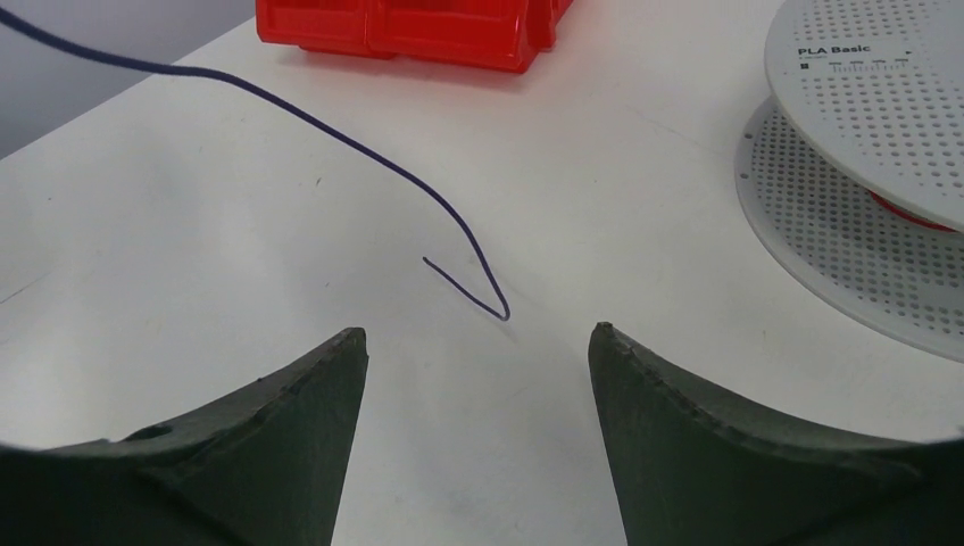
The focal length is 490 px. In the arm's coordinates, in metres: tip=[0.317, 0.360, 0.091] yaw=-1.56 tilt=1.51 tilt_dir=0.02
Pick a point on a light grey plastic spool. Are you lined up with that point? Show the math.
Light grey plastic spool: pixel (878, 264)
Going straight down, the gripper lands at: (521, 420)
Error right in the image ≈ 0.159 m
Error up in the image ≈ 0.053 m
Image right, in the arm's axes = (cos(yaw), sin(yaw)) = (cos(-1.56), sin(-1.56)) = (0.011, -1.000)
Image up, in the arm's axes = (-sin(yaw), cos(yaw)) = (1.000, 0.011)
Move = error right * image right + error up * image up = 0.159 * (0.011, -1.000) + 0.053 * (1.000, 0.011) = (0.055, -0.158) m
Goal = tip + move = (0.317, 0.360) + (0.055, -0.158) = (0.372, 0.202) m
Distance to move = sqrt(0.055^2 + (-0.158)^2) = 0.167 m
Lined up (within 0.02 m)? 0.167 >= 0.02, so no
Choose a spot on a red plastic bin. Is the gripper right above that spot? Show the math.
Red plastic bin: pixel (480, 33)
Going straight down, the gripper lands at: (521, 420)
Error right in the image ≈ -0.006 m
Error up in the image ≈ 0.237 m
Image right, in the arm's axes = (cos(yaw), sin(yaw)) = (cos(-1.56), sin(-1.56)) = (0.011, -1.000)
Image up, in the arm's axes = (-sin(yaw), cos(yaw)) = (1.000, 0.011)
Move = error right * image right + error up * image up = -0.006 * (0.011, -1.000) + 0.237 * (1.000, 0.011) = (0.237, 0.009) m
Goal = tip + move = (0.317, 0.360) + (0.237, 0.009) = (0.554, 0.369) m
Distance to move = sqrt(0.237^2 + 0.009^2) = 0.237 m
Lined up (within 0.02 m)? 0.237 >= 0.02, so no
